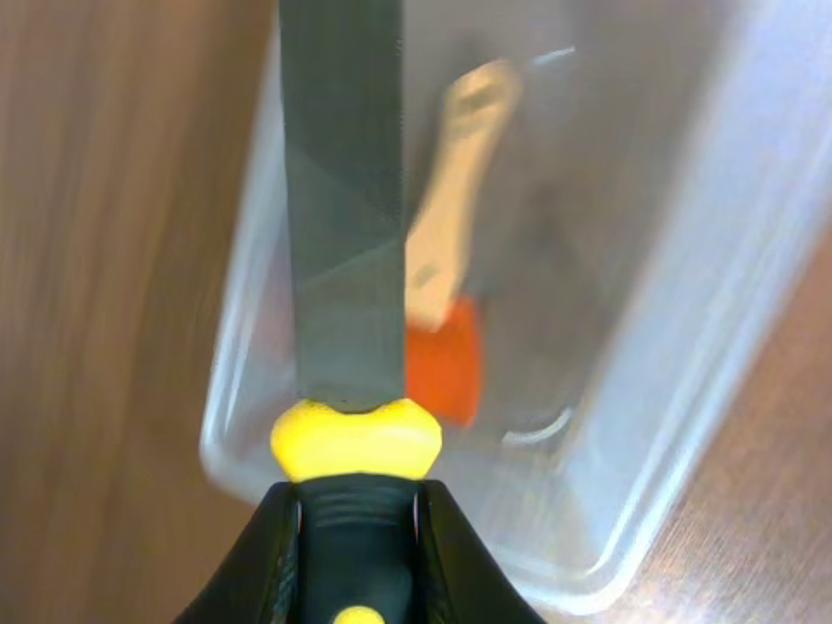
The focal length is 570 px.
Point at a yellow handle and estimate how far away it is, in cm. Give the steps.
Position in the image: (330, 442)
Edge pixels: (271, 441), (441, 438)
Span in pixels = sqrt((441 - 271)**2 + (441 - 438)**2) = 170 px
Physical span ~ 2.6 cm
Distance from the camera = focal length * physical span / span in pixels = 570 * 2.6 / 170 = 8.7 cm
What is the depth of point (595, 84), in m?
0.27
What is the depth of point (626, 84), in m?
0.27
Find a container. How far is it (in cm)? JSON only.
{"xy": [702, 111], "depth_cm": 26.5}
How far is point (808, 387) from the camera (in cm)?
28.0
